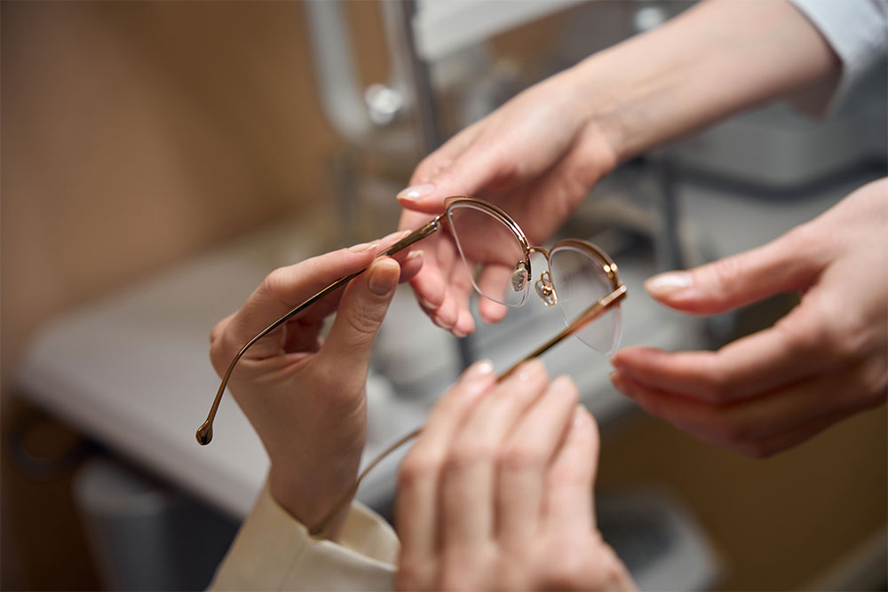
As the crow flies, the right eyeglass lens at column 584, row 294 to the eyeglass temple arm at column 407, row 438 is 7.9 centimeters.
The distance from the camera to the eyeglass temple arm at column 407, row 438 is 42.4 centimeters.
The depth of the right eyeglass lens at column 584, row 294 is 43.3 centimeters.
